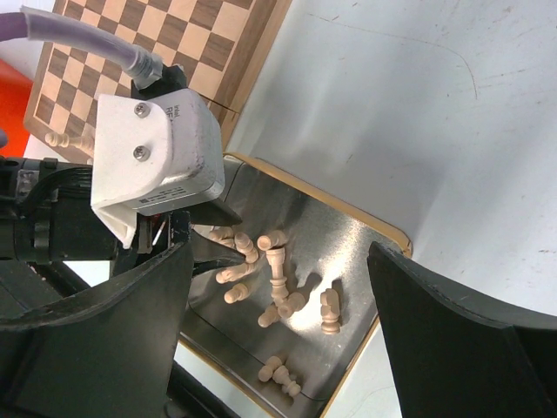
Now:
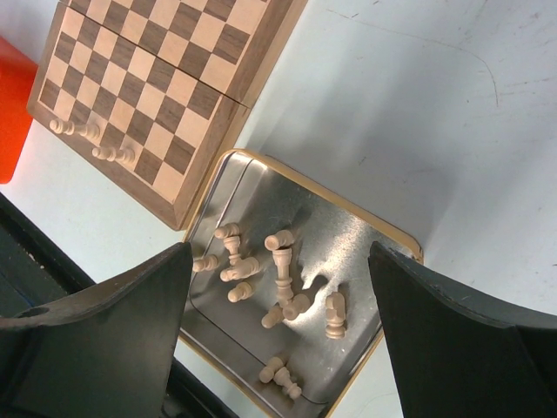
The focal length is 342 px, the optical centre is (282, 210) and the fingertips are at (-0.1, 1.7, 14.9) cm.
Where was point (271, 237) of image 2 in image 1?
[263, 237]
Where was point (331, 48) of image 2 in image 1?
[314, 51]
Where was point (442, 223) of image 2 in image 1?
[430, 216]
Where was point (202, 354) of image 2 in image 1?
[202, 357]
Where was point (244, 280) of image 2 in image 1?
[240, 282]
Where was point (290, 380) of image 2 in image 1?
[289, 378]
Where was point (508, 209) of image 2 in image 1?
[493, 199]
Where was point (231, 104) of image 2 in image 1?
[219, 109]
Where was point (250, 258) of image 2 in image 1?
[244, 259]
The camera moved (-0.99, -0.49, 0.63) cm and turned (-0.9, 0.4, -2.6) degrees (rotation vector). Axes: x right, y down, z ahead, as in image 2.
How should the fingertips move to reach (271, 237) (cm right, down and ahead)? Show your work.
Same point in image 1: (263, 237)
Lens distortion: small
Without the rotation = (263, 237) rotated by (0.9, -0.4, 2.6) degrees = (260, 231)
Shift in x = 260 - 271 = -11 px
Pixels from centre = 260 - 282 = -22 px
Depth = (focal length * move right - pixels from centre * move ahead) / shift = (342 * (-0.99) - (-22) * 0.63) / (-11) = (-338.58 - (-13.86)) / (-11) = -324.72 / (-11) = 29.5 cm
Right of the camera = (x - centre x) * depth / focal length = (271 - 282) * 29.5 / 342 = -0.9 cm
Down from the camera = (y - centre y) * depth / focal length = (237 - 210) * 29.5 / 342 = 2.3 cm
Offset = (right, down, depth) - fingertips = (-0.9, 2.3, 29.5) - (-0.1, 1.7, 14.9) = (-0.8, 0.6, 14.6) cm
Would the fingertips close on that exact spot? no
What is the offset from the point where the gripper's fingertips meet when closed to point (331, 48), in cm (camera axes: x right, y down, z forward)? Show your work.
Same point in image 1: (314, 51)
Lens distortion: small
Without the rotation = (314, 51) rotated by (0.9, -0.4, 2.6) degrees = (319, 46)
Shift in x = 319 - 331 = -12 px
Pixels from centre = 319 - 282 = 37 px
Depth = (focal length * move right - pixels from centre * move ahead) / shift = (342 * (-0.99) - 37 * 0.63) / (-12) = (-338.58 - 23.31) / (-12) = -361.89 / (-12) = 30.2 cm
Right of the camera: about 4.4 cm
Down from the camera: about -14.5 cm
Offset = (right, down, depth) - fingertips = (4.4, -14.5, 30.2) - (-0.1, 1.7, 14.9) = (4.5, -16.2, 15.3) cm
Would the fingertips close on that exact spot? no
